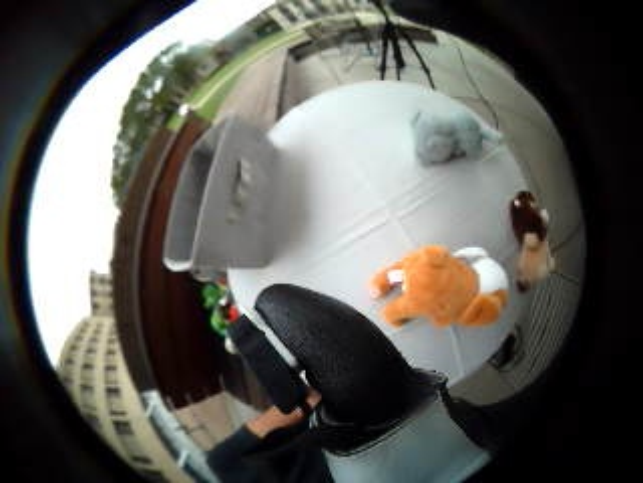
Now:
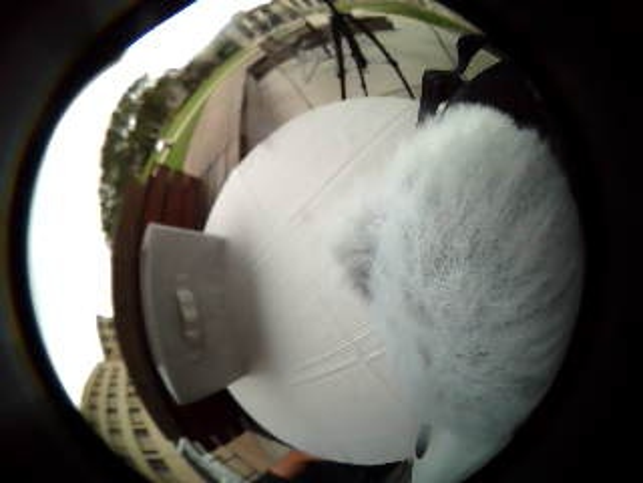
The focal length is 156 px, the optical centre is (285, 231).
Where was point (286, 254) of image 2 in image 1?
[336, 145]
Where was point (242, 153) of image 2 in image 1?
[277, 117]
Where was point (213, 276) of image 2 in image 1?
[266, 165]
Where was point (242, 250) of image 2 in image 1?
[295, 150]
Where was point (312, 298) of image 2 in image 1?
[356, 167]
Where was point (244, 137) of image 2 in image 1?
[280, 106]
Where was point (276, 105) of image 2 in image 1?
[313, 86]
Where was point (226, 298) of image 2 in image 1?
[271, 186]
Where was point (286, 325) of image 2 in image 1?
[331, 190]
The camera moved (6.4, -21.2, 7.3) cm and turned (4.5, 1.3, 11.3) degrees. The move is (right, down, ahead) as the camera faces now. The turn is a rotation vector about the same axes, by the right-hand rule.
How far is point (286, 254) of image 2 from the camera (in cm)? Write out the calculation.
In image 1: (336, 145)
Lens distortion: too large to triangulate
Depth ≈ 23.7 cm
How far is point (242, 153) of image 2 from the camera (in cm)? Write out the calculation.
In image 1: (277, 117)
Lens distortion: too large to triangulate
Depth ≈ 111.2 cm
